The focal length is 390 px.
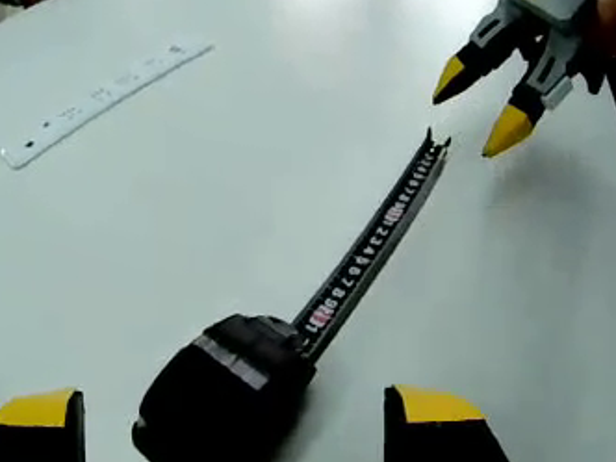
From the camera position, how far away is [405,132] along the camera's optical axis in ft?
1.212

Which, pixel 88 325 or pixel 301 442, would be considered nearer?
pixel 301 442

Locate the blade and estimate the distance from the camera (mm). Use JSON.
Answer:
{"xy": [379, 234], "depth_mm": 285}

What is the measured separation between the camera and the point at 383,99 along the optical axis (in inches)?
15.94

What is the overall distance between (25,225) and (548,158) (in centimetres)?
51.0

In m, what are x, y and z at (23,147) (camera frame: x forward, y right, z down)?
(0.324, -0.292, -0.083)

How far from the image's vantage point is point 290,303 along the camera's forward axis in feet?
0.813

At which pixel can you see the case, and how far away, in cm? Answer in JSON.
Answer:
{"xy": [227, 396], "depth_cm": 13.4}

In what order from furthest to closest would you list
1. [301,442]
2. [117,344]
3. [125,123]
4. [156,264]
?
[125,123]
[156,264]
[117,344]
[301,442]

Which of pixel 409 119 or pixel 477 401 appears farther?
pixel 409 119

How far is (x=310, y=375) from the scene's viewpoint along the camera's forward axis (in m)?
0.210

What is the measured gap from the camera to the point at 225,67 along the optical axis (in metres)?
0.429

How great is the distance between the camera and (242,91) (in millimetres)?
396

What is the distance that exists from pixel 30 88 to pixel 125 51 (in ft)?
0.466

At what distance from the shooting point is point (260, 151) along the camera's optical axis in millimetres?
336

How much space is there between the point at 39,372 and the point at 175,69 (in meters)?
0.367

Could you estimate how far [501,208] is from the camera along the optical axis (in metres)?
0.314

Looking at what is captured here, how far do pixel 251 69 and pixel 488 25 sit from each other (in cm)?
26.9

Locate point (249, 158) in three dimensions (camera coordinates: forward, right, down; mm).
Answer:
(330, -50, -61)
